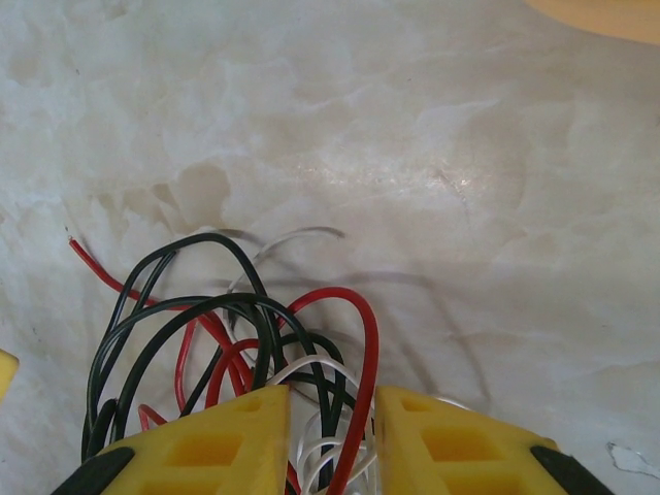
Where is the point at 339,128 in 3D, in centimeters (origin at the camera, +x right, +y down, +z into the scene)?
(0.3, -3.7, 12.3)

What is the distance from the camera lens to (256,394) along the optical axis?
0.08m

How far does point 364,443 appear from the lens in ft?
0.47

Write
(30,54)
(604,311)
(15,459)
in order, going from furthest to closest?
(15,459), (30,54), (604,311)

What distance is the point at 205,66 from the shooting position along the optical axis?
0.459 feet

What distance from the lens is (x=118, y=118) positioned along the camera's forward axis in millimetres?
164

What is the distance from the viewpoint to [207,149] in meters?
0.15

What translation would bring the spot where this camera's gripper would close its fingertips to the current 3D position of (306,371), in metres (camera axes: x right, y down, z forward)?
(-0.009, 0.009, 0.055)

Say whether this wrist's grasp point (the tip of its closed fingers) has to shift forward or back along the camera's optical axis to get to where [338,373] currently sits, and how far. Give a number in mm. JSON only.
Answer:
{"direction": "forward", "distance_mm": 40}

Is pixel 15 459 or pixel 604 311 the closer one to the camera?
pixel 604 311

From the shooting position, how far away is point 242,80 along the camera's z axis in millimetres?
134

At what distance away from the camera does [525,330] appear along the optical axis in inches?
4.41

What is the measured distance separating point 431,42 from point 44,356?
25.9 centimetres

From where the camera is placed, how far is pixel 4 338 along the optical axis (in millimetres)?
251

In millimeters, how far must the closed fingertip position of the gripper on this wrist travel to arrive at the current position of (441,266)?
51

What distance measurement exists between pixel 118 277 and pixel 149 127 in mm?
73

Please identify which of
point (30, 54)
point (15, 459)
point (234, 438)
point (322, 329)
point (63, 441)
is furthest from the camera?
point (15, 459)

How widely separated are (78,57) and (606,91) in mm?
189

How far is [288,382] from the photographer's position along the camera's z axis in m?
0.15

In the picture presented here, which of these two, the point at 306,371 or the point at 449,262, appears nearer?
the point at 449,262

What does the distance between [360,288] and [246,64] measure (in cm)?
8.2

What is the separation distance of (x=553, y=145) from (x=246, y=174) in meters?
0.09

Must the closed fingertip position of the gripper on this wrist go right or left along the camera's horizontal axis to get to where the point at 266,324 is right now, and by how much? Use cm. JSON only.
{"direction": "left", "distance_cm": 2.2}

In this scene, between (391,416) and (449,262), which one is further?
(449,262)

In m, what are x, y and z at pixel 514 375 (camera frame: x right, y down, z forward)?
(0.053, 0.036, 0.116)

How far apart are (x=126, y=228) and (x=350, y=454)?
0.14m

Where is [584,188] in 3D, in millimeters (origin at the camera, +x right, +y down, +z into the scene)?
(62, -16, 98)
